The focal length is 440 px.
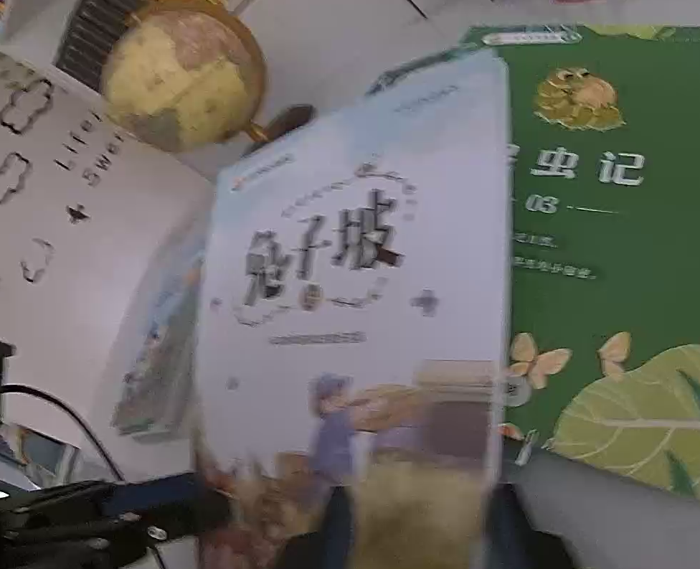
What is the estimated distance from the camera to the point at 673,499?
7.6cm

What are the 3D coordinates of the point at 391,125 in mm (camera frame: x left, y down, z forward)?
(-14, -61, 159)

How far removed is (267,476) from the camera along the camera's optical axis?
0.16 meters

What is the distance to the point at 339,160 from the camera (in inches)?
7.02

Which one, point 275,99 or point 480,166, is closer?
point 480,166

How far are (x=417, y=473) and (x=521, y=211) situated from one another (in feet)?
0.30

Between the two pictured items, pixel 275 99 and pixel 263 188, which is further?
pixel 275 99

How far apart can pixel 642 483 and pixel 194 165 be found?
820mm

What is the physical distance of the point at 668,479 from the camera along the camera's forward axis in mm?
74

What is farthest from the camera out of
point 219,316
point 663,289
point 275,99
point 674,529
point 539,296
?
point 275,99

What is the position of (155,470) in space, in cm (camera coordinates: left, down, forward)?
(16.7, 14.3, 31.9)

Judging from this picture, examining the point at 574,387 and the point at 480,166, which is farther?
the point at 480,166

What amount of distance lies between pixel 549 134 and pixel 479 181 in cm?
5.5

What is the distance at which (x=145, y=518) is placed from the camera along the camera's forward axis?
0.14 meters

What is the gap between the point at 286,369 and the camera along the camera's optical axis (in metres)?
0.17

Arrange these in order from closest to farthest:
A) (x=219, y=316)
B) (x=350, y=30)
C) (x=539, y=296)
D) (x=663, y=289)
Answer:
(x=663, y=289)
(x=539, y=296)
(x=219, y=316)
(x=350, y=30)

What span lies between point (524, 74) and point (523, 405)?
157mm

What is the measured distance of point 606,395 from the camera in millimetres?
94

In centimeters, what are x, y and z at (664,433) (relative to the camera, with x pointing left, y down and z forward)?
(-7.3, 3.2, 8.0)

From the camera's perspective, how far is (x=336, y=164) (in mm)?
179

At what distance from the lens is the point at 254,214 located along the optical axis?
8.60 inches

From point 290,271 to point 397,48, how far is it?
1.243 feet
